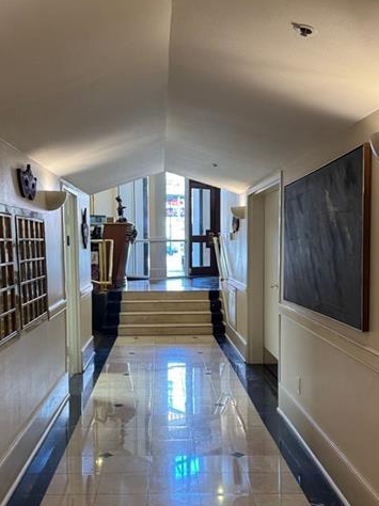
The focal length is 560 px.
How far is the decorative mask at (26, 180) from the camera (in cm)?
397.1
